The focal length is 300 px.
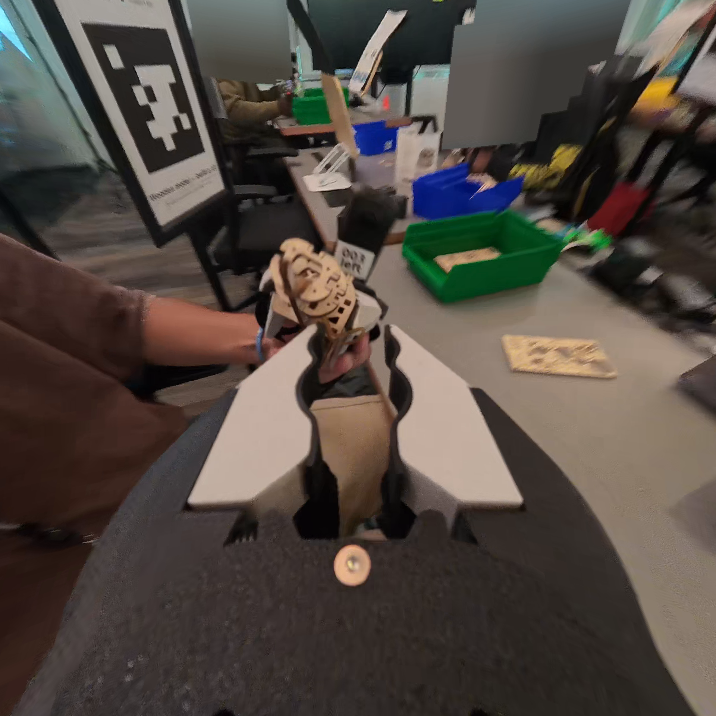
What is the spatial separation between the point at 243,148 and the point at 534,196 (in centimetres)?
184.5

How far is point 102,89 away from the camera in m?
0.375

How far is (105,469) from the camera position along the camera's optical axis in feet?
0.993

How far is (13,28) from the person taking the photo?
2.826 metres

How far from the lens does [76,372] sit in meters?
0.298

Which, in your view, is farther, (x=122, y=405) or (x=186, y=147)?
(x=186, y=147)

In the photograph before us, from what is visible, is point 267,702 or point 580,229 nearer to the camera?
point 267,702

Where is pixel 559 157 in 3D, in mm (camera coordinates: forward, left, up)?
(1137, -763, 759)

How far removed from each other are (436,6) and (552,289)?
3819mm

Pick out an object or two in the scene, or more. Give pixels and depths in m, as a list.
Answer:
- blue bin (437, 194): 0.856 m
- framed marker board (151, 108): 0.442 m
- green bin (515, 236): 0.757 m
- grey table (589, 440): 0.432 m
- brown sleeve (69, 329): 0.304 m
- flat wooden parts sheet (558, 354): 0.549 m

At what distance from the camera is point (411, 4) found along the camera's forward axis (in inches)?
110.03

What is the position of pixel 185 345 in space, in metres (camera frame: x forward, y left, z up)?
(0.385, 0.221, 0.016)

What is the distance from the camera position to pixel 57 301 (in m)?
0.297

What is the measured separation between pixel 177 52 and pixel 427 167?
0.933m

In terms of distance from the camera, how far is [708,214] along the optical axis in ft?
7.832

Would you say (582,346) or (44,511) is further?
(582,346)

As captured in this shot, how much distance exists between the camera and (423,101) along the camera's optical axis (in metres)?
3.737
